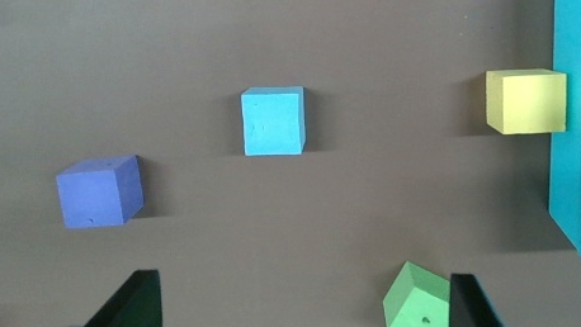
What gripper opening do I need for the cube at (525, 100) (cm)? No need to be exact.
8 cm
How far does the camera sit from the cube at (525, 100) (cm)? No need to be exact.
49 cm
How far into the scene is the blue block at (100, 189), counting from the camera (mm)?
503 mm
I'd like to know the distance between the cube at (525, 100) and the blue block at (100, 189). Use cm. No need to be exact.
44 cm
